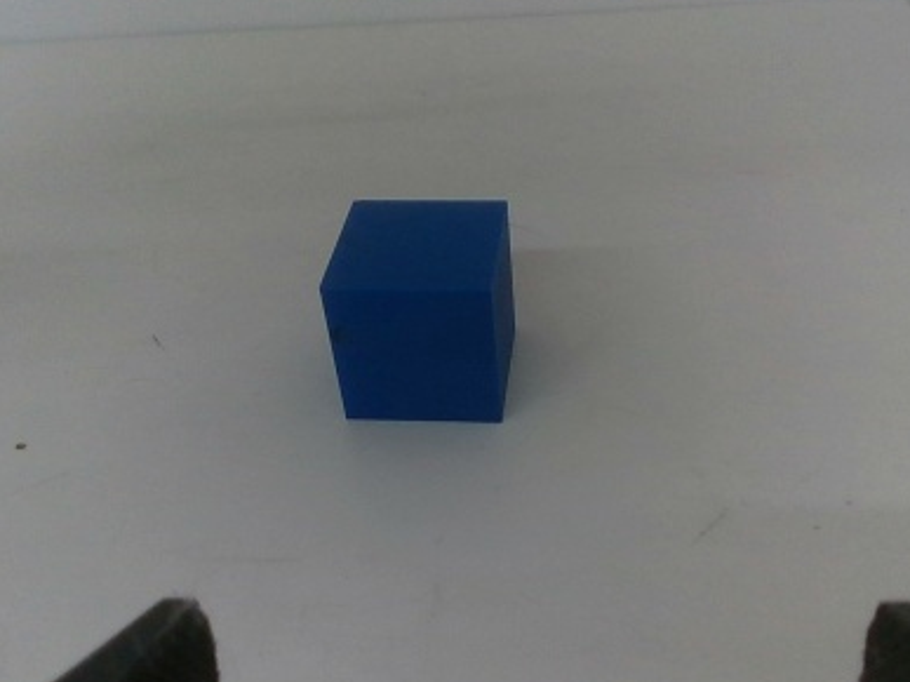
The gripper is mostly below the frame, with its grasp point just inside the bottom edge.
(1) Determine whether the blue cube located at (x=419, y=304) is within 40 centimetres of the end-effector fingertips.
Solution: Yes.
